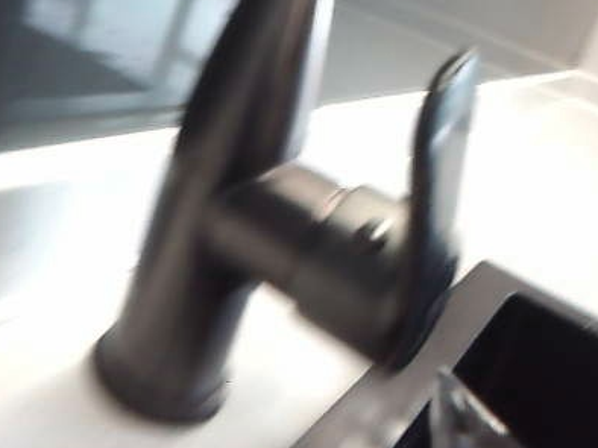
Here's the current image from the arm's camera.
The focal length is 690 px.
How big is the gap between the gripper tips and the faucet near (363, 258)?
8.3cm
